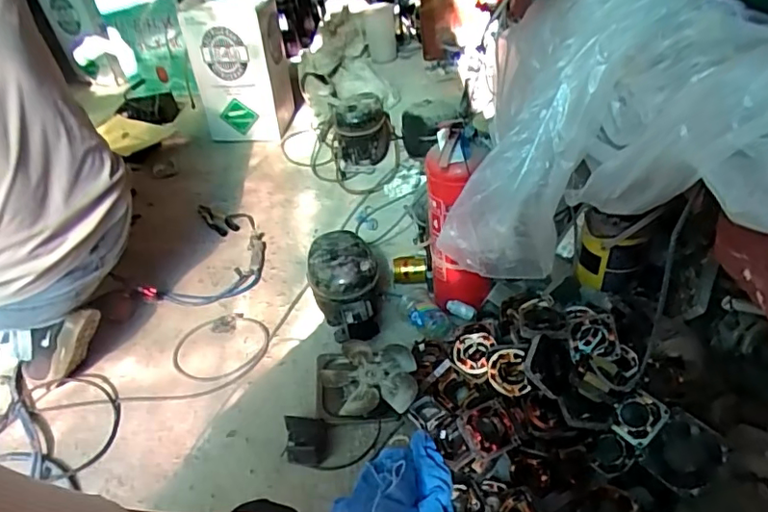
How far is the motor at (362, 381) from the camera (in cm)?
108.3
